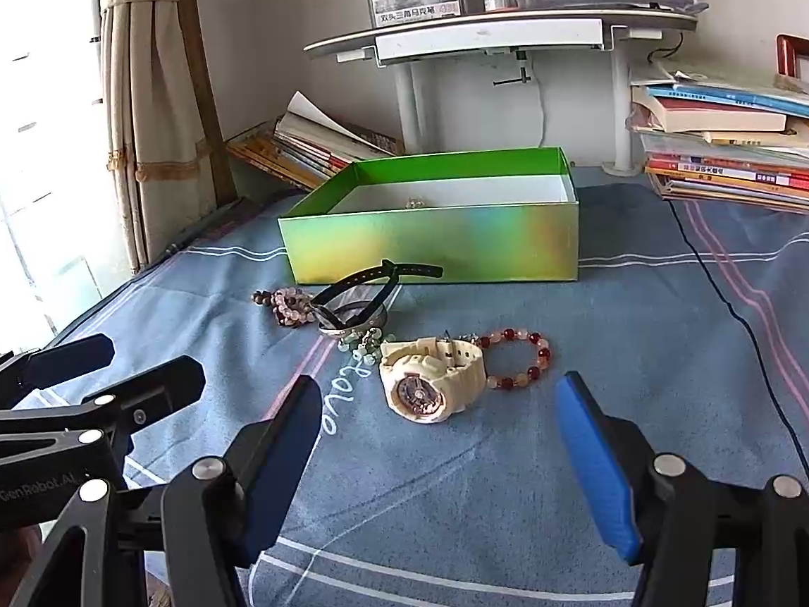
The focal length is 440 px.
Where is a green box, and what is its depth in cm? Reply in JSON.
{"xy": [500, 214], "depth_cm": 35.2}
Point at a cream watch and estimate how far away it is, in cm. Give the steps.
Location: (430, 376)
Edges: (384, 385), (485, 374)
Apparent span = √((485 − 384)² + (385 − 374)²) = 102 px
Physical span ≈ 5.9 cm
Distance = focal length × physical span / apparent span = 440 × 5.9 / 102 = 25.5 cm
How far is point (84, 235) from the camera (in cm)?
50.5
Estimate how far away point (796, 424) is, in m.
0.186
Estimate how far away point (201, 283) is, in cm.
46.5
